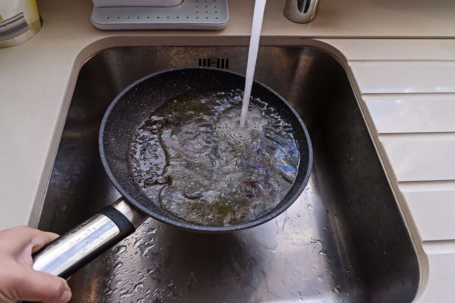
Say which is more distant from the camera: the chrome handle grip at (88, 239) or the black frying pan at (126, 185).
The black frying pan
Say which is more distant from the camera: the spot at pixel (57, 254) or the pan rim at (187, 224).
The pan rim at (187, 224)
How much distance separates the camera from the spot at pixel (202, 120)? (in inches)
27.1 inches
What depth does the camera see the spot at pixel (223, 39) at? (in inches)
29.7 inches
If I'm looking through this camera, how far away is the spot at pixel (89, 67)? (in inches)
28.5 inches
